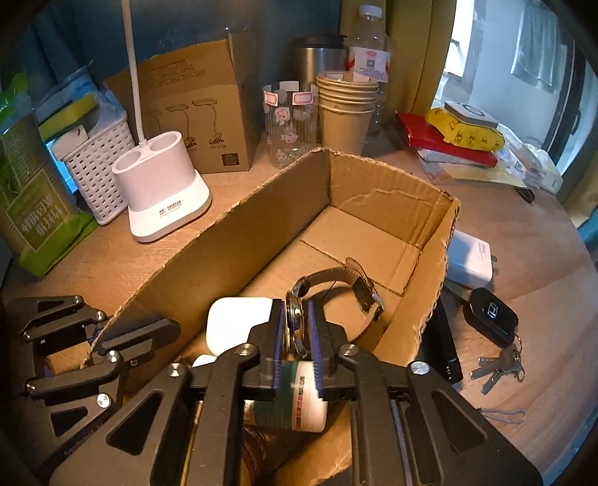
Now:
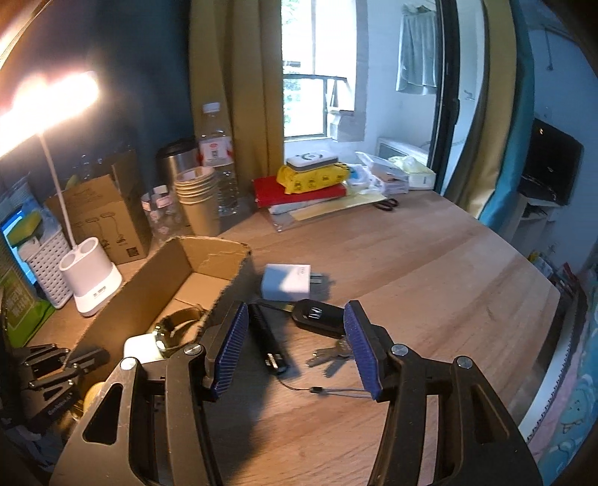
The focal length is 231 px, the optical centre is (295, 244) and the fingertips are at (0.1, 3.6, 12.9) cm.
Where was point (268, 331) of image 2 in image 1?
[446, 324]
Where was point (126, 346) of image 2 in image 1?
[211, 315]
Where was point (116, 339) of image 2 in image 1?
[194, 301]
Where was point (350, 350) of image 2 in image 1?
[509, 365]
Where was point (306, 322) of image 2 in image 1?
[481, 319]
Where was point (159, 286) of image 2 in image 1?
[280, 219]
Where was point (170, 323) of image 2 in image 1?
[305, 287]
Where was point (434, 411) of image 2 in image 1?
out of view
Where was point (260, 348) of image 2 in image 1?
[430, 344]
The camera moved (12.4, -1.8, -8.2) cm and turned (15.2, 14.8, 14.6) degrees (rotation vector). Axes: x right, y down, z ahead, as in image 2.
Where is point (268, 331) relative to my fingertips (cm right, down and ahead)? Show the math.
Same point in image 1: (446, 324)
Lens distortion: too large to triangulate
Estimated depth ≈ 23.3 cm
Right of the camera ≈ -2.9 cm
Down from the camera ≈ 9.3 cm
From the fingertips = (right, down, depth) − fingertips = (-2.9, 9.3, 23.3) − (0.1, 3.6, 12.9) = (-3.0, 5.7, 10.4) cm
If I closed now, would that point be between the fingertips? no
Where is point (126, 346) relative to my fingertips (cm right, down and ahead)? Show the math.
Same point in image 1: (211, 315)
Lens distortion: too large to triangulate
Estimated depth ≈ 19.1 cm
Right of the camera ≈ -19.4 cm
Down from the camera ≈ 11.7 cm
From the fingertips = (right, down, depth) − fingertips = (-19.4, 11.7, 19.1) − (0.1, 3.6, 12.9) = (-19.5, 8.1, 6.2) cm
If I closed now, would that point be between the fingertips? no
